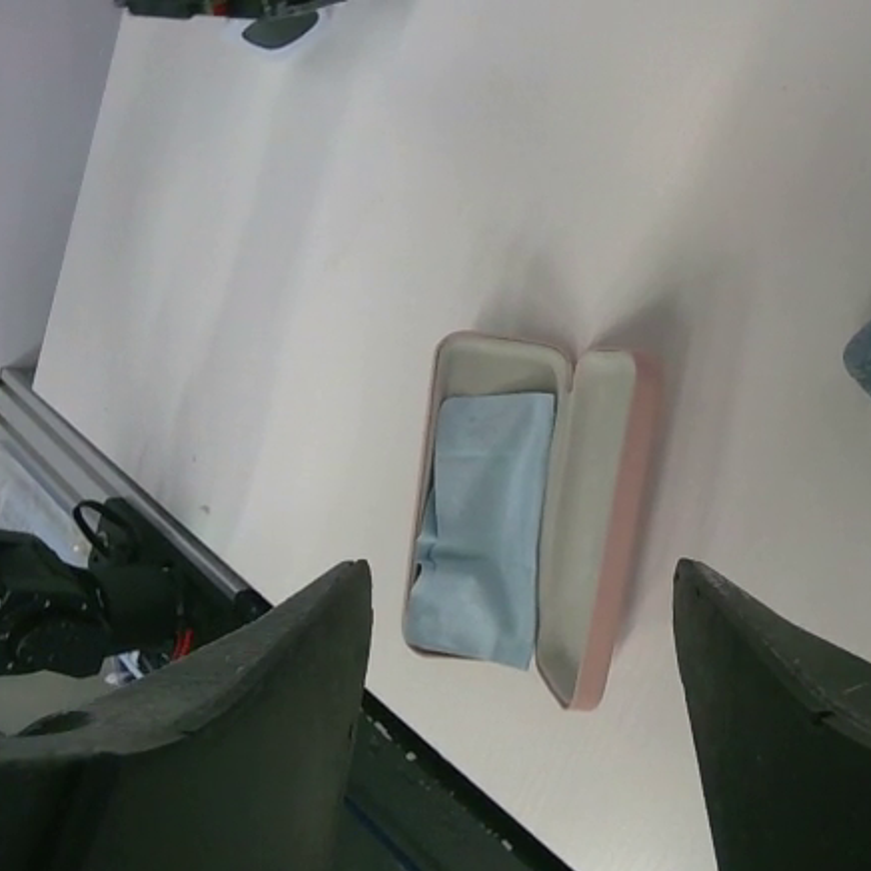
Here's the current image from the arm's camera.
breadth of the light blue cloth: 57 mm.
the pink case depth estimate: 351 mm.
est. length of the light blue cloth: 132 mm.
